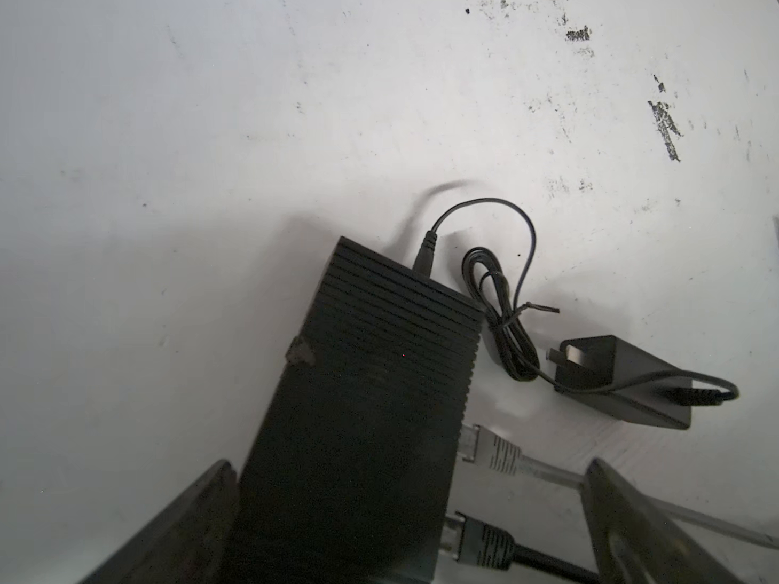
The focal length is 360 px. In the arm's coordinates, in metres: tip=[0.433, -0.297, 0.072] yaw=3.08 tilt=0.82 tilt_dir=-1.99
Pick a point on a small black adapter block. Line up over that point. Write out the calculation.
Small black adapter block: pixel (596, 361)
Going straight down, the gripper lands at: (372, 458)
Offset right in the picture ≈ 0.101 m
Offset up in the picture ≈ 0.031 m
Picture right, in the arm's axes = (cos(yaw), sin(yaw)) = (cos(3.08), sin(3.08)) = (-0.998, 0.062)
Picture up, in the arm's axes = (-sin(yaw), cos(yaw)) = (-0.062, -0.998)
Move = offset right × picture right + offset up × picture up = 0.101 × (-0.998, 0.062) + 0.031 × (-0.062, -0.998) = (-0.103, -0.025) m
New position = tip + move = (0.433, -0.297) + (-0.103, -0.025) = (0.330, -0.322) m
Distance to move = √((-0.103)² + (-0.025)²) = 0.106 m
Lined up before moving (within 0.02 m)? 0.106 ≥ 0.02, so no
